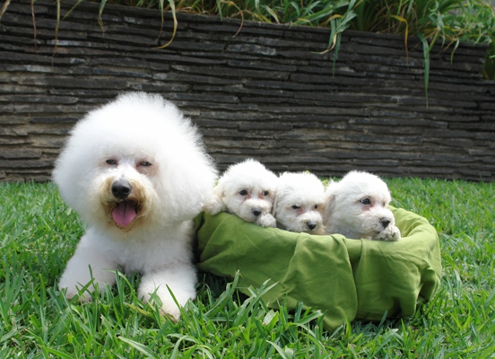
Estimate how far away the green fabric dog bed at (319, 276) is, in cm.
111.2
